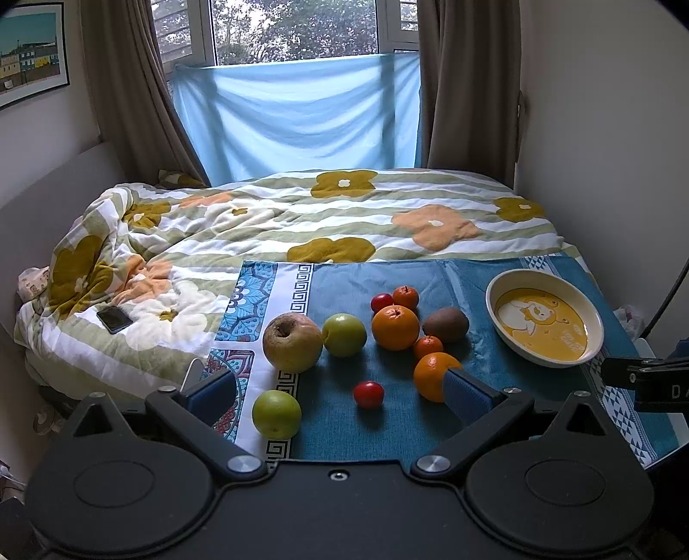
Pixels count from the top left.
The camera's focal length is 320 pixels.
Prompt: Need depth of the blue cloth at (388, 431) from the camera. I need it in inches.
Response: 12.8

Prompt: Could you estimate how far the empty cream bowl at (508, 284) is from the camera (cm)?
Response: 47.0

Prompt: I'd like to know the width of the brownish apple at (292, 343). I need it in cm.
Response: 7.3

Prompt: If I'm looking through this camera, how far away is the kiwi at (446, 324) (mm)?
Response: 400

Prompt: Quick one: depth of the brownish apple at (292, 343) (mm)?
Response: 358

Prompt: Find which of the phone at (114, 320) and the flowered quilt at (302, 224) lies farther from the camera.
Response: flowered quilt

